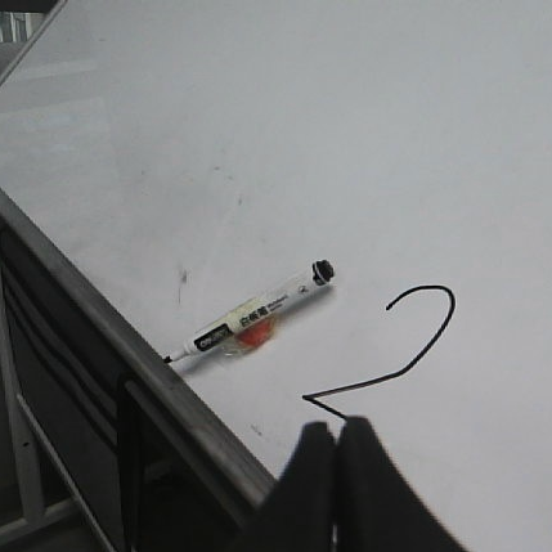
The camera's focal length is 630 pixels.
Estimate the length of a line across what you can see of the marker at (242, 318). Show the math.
Actual size ≈ 13.6 cm
Endpoints: (166, 361), (333, 268)
Apparent size = √((333 − 166)² + (361 − 268)²) = 191 px
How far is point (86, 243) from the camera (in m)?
0.577
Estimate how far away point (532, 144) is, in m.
0.382
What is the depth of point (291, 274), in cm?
43.6
